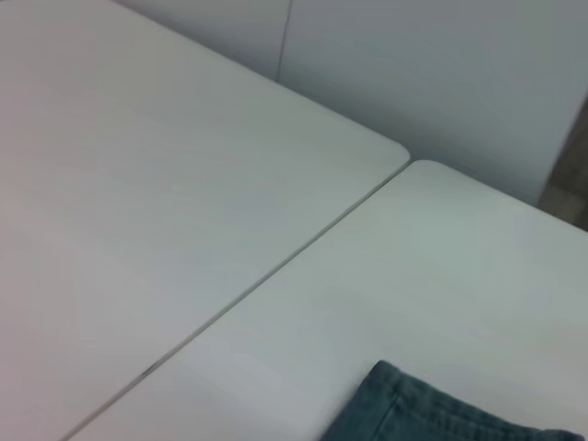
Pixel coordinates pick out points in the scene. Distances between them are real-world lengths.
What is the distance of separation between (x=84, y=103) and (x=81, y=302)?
329 mm

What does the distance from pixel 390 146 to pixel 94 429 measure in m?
0.512

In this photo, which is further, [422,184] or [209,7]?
[209,7]

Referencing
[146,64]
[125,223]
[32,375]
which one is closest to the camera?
[32,375]

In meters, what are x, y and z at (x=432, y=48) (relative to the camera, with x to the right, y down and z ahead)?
(0.167, -0.209, 0.877)

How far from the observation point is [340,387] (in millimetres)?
564

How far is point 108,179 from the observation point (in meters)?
0.735

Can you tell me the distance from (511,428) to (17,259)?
42.6 cm

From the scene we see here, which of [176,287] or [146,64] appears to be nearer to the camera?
[176,287]

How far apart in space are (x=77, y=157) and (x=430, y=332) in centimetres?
40.0

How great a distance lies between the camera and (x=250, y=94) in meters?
0.932

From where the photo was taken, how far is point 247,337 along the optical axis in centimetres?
59.0

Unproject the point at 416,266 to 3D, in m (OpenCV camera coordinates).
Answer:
(0.120, 0.045, 0.701)

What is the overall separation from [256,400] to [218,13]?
64.3 cm

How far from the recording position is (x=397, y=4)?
0.874 m

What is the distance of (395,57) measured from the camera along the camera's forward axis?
90.8cm

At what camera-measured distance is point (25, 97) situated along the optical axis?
2.736ft

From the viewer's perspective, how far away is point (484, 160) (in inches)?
35.73

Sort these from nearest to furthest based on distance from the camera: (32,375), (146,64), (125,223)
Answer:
(32,375), (125,223), (146,64)

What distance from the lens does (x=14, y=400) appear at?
51.1 centimetres

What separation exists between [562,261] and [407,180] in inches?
7.48

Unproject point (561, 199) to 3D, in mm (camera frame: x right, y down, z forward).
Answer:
(767, -60, 2063)

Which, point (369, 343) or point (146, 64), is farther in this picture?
point (146, 64)
